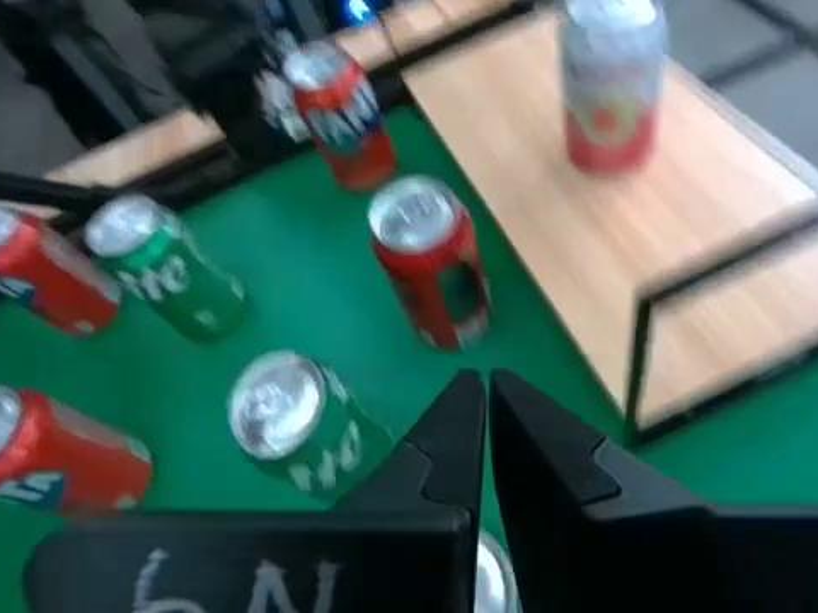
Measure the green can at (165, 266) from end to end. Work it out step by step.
Physical size ≈ 13.4 cm
Endpoints: (105, 204), (228, 331)
Size in the image = √((228 - 105)² + (331 - 204)²) = 177 px
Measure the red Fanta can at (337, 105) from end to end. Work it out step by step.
Physical size ≈ 13.1 cm
Endpoints: (307, 44), (377, 184)
Size in the image = √((377 - 307)² + (184 - 44)²) = 157 px
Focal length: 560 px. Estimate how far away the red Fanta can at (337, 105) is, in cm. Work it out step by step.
Distance = focal length × physical size / size in the image = 560 × 13.1 / 157 = 46.7 cm
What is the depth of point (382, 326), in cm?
44.5
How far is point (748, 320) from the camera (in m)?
0.329
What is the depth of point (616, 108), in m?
0.347
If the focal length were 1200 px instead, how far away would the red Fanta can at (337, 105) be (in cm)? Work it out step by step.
Distance = focal length × physical size / size in the image = 1200 × 13.1 / 157 = 100.1 cm
